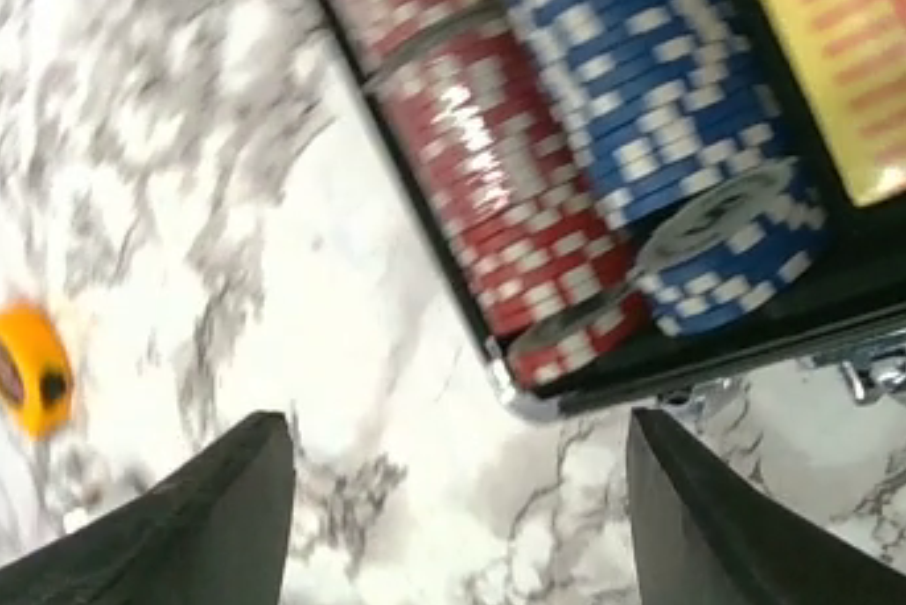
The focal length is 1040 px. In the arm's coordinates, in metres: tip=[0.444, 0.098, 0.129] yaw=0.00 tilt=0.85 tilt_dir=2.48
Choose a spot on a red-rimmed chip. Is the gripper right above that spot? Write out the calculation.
Red-rimmed chip: pixel (590, 331)
Where the gripper would land: (699, 302)
Gap right in the picture ≈ -0.028 m
Gap up in the picture ≈ -0.016 m
Picture right, in the arm's axes = (cos(yaw), sin(yaw)) = (cos(0.00), sin(0.00)) = (1.000, 0.000)
Picture up, in the arm's axes = (-sin(yaw), cos(yaw)) = (0.000, 1.000)
Move = gap right * picture right + gap up * picture up = -0.028 * (1.000, 0.000) + (-0.016) * (0.000, 1.000) = (-0.028, -0.016) m
Goal = tip + move = (0.444, 0.098) + (-0.028, -0.016) = (0.416, 0.082) m
Distance to move = sqrt((-0.028)^2 + (-0.016)^2) = 0.032 m
Lined up (within 0.02 m)? 0.032 >= 0.02, so no
